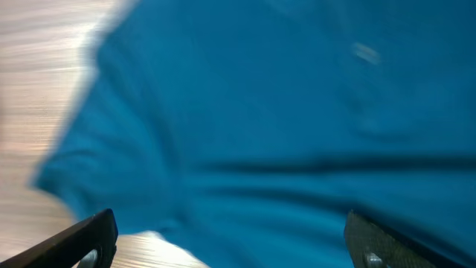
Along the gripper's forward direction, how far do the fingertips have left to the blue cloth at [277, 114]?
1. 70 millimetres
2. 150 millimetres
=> 2
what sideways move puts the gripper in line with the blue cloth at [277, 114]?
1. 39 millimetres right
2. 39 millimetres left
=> 1
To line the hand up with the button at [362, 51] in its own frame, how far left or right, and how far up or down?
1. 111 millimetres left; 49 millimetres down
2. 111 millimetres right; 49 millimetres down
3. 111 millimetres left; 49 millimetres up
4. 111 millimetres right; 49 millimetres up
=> 4
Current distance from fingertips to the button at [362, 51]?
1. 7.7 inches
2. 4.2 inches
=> 1
